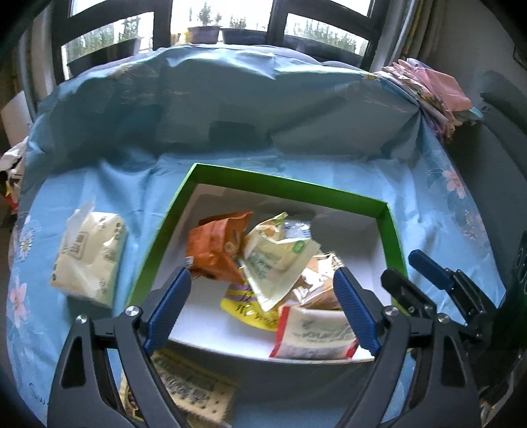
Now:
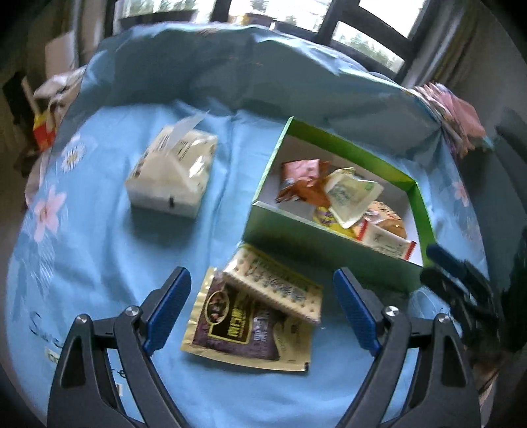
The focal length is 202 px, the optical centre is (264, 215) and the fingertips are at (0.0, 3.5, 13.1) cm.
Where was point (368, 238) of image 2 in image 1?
[293, 327]
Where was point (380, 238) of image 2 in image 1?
[312, 324]
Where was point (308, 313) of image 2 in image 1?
[209, 415]
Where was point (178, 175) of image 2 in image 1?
[77, 280]
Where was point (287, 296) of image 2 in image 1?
[185, 398]
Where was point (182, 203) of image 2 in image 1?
[94, 301]
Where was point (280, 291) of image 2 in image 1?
[178, 393]
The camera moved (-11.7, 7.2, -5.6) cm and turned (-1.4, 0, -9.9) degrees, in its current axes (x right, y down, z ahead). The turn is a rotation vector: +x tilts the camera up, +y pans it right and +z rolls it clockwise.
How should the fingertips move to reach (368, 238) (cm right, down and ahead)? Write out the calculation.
Match in image 1: (293, 327)
Lens distortion: too large to triangulate
Depth by eye ≈ 22.3 cm
Right of the camera ≈ 12.8 cm
Down from the camera ≈ 2.8 cm
From the fingertips = (right, down, depth) - fingertips = (12.8, 2.8, 22.3) - (0.0, 3.5, 13.1) = (12.8, -0.7, 9.2) cm
Is that point where the fingertips would close? no
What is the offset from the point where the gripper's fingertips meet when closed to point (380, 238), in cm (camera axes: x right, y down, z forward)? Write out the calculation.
Match in image 1: (312, 324)
Lens distortion: too large to triangulate
Depth by eye ≈ 21.9 cm
Right of the camera ≈ 14.4 cm
Down from the camera ≈ 2.8 cm
From the fingertips = (right, down, depth) - fingertips = (14.4, 2.8, 21.9) - (0.0, 3.5, 13.1) = (14.4, -0.7, 8.8) cm
Is that point where the fingertips would close? no
